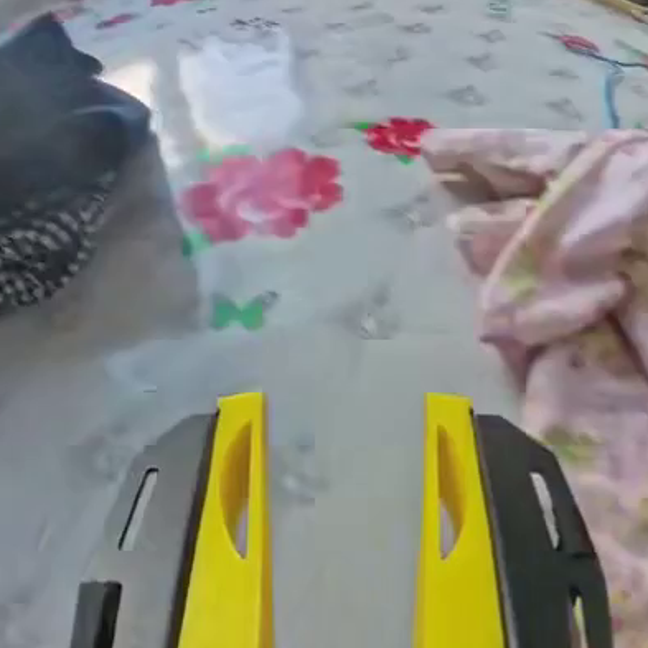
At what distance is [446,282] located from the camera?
0.355m

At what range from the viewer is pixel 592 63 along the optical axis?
0.646 metres

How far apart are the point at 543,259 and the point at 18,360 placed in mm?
414

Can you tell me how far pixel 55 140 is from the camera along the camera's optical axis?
1.008ft

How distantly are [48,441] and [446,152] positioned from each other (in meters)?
0.406

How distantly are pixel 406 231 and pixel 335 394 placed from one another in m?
0.167

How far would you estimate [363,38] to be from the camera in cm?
67.2

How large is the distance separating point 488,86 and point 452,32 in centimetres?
21.3

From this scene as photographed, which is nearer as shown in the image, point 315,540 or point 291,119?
point 315,540

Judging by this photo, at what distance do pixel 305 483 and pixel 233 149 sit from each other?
0.371 metres

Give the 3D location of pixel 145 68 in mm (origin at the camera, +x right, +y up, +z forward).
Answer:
(-278, 420, 669)

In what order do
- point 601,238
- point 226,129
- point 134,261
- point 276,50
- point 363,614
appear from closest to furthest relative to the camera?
point 363,614 < point 601,238 < point 134,261 < point 226,129 < point 276,50

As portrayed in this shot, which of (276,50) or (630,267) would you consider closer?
(630,267)

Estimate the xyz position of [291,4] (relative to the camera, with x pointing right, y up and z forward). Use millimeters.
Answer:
(-61, 633, 814)

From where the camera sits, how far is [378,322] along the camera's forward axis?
1.096 feet

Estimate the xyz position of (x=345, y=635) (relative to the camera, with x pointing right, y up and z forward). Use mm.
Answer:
(12, -164, 209)

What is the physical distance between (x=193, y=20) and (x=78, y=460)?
86.6cm

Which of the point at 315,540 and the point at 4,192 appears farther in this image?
the point at 4,192

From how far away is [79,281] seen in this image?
38.0 centimetres

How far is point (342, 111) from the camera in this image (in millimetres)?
523

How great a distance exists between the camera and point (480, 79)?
57.6cm

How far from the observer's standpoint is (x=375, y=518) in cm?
24.8

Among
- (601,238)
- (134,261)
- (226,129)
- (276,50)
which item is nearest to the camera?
(601,238)
